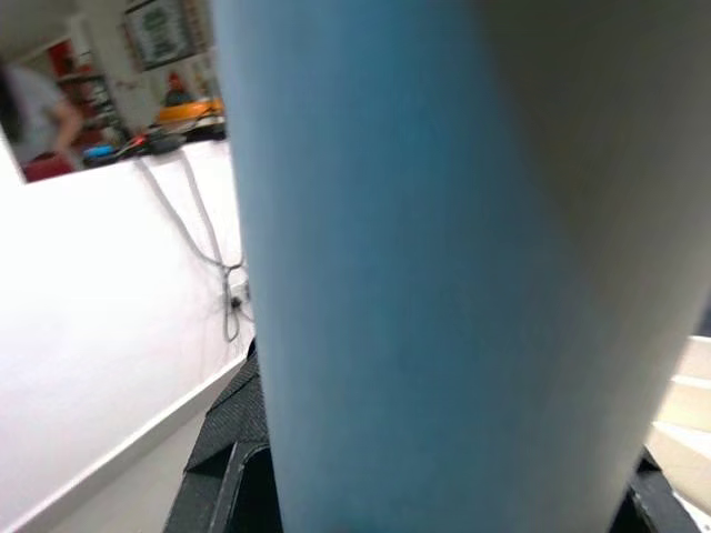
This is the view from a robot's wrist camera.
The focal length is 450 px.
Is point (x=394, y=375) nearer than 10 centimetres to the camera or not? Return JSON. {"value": true}
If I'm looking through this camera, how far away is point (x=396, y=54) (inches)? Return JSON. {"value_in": 1.5}
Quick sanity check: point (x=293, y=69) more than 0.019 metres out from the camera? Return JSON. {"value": true}
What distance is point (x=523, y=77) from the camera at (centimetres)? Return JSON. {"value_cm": 3.8}
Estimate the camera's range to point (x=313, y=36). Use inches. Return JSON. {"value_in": 1.5}
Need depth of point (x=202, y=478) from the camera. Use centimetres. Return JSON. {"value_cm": 6.3}
